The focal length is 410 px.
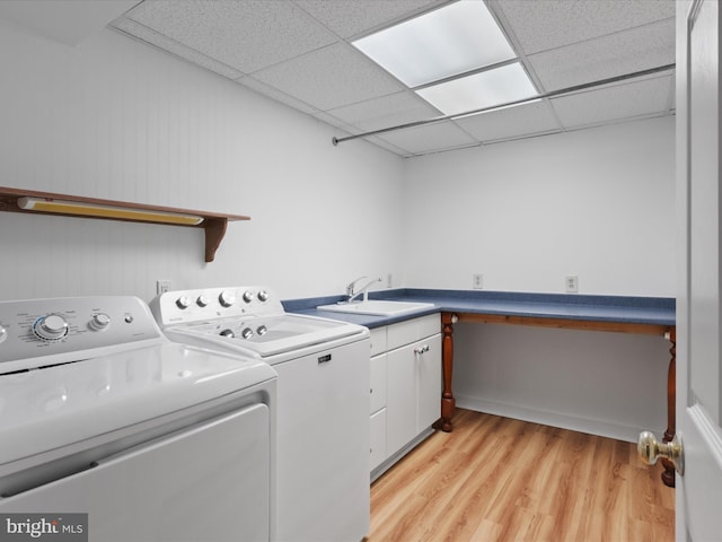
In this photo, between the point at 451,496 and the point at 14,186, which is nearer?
the point at 14,186

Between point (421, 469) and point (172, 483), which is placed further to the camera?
point (421, 469)

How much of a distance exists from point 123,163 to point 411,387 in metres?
1.90

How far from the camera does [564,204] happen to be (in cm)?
293

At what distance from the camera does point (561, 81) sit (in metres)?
2.13

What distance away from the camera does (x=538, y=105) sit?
8.01 feet

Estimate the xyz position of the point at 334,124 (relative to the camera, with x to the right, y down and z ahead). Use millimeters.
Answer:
(-180, -992, 2756)

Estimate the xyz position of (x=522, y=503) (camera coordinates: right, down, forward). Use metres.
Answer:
(0.79, 1.12, 1.97)

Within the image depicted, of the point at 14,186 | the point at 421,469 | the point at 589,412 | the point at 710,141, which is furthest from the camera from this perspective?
the point at 589,412

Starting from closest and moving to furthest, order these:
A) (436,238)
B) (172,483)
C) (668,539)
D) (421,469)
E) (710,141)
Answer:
(710,141) < (172,483) < (668,539) < (421,469) < (436,238)

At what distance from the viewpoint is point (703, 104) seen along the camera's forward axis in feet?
1.53

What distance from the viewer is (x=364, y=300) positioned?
2945mm

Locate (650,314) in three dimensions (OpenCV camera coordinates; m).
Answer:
(1.67, 0.25, 2.34)

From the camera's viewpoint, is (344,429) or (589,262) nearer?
(344,429)

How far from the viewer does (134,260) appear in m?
1.74

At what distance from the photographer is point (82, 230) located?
1.59 metres

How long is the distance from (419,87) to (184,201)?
4.46 ft

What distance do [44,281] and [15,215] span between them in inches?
9.8

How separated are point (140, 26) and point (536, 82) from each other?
1.89 m

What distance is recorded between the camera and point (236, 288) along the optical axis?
6.34 feet

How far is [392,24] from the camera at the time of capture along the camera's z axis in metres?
1.63

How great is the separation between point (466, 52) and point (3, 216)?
6.38ft

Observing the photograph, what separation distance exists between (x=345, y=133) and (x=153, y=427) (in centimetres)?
243
